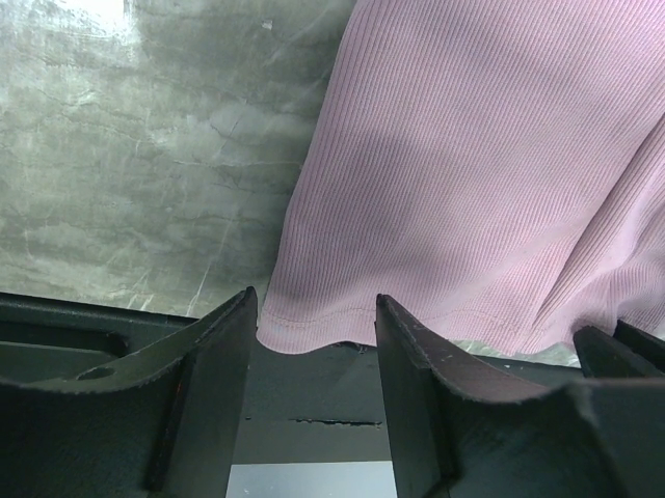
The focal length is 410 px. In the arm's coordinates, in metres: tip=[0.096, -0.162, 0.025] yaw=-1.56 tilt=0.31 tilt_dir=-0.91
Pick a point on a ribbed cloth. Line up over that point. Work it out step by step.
Ribbed cloth: pixel (481, 184)
Spot straight below the gripper: (310, 285)
Gap right in the picture: about 0.065 m
Gap up in the picture: about 0.034 m
Picture right, in the arm's axes = (cos(yaw), sin(yaw)) = (cos(-1.56), sin(-1.56)) = (0.011, -1.000)
Picture up, in the arm's axes = (-sin(yaw), cos(yaw)) = (1.000, 0.011)
Move = gap right * picture right + gap up * picture up = 0.065 * (0.011, -1.000) + 0.034 * (1.000, 0.011) = (0.035, -0.065) m
New position = tip + move = (0.096, -0.162) + (0.035, -0.065) = (0.131, -0.227) m
Length of the move = sqrt(0.035^2 + (-0.065)^2) = 0.074 m
Lined up already (within 0.02 m)? 0.074 >= 0.02, so no
